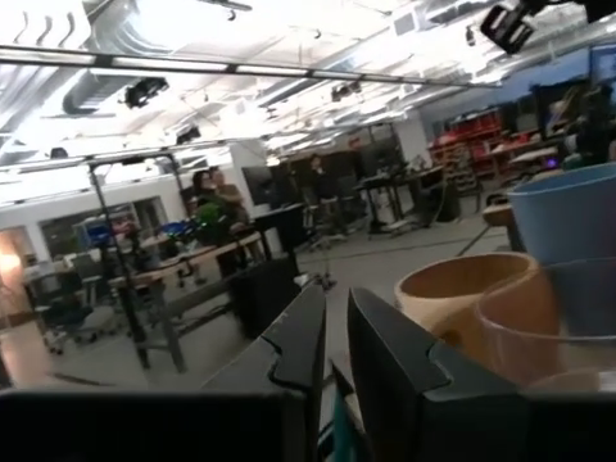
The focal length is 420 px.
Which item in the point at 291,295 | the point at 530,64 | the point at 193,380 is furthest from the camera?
the point at 530,64

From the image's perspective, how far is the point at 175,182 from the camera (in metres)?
5.493

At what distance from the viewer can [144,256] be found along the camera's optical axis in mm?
3819

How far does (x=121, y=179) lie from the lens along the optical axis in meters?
5.375

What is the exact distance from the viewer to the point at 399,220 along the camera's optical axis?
20.314ft

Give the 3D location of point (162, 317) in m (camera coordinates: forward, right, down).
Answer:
(3.493, -1.233, 0.734)

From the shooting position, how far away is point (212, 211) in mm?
4127

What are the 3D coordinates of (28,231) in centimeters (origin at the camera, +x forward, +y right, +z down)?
(515.7, -351.4, 0.8)

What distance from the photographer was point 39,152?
5085 mm

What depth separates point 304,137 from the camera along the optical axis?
5.946m

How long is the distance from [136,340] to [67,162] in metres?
2.688

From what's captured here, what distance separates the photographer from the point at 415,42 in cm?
569.3

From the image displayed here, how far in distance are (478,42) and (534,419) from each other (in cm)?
636.9

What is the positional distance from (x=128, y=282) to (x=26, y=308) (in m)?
2.643

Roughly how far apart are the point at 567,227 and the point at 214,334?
4.180 m

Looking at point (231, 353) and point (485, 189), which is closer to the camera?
point (231, 353)

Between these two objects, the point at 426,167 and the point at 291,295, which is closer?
the point at 291,295

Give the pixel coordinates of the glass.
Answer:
(584, 339)
